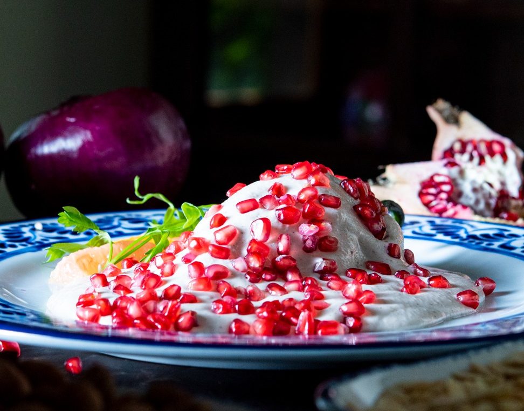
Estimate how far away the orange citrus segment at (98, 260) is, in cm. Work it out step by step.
Edge pixels: (48, 281), (153, 243)
True size ≈ 6.1 cm
Size in pixels = √((153 - 48)² + (281 - 243)²) = 112 px
Focal length ≈ 1460 px
Distance = focal length · true size / size in pixels = 1460 · 6.1 / 112 = 79.5 cm
